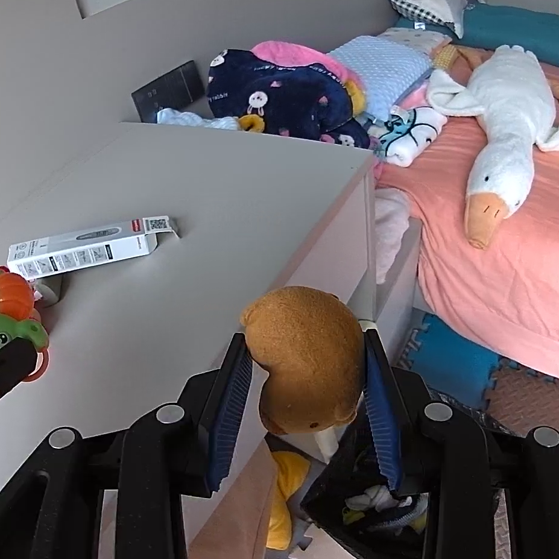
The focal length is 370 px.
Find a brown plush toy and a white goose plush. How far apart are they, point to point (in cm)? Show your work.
Brown plush toy: pixel (303, 334), depth ≈ 10.2 cm
White goose plush: pixel (508, 94), depth ≈ 79.8 cm
Offset in the image plane ≈ 67.8 cm
Depth offset = 79.8 - 10.2 = 69.6 cm
Distance = √(offset in the image plane² + depth offset²) = √(67.8² + 69.6²) = 97.2 cm
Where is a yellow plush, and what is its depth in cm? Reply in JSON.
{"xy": [293, 467], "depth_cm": 80.5}
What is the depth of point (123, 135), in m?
0.55
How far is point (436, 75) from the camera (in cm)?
92.8
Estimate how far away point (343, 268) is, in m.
0.42
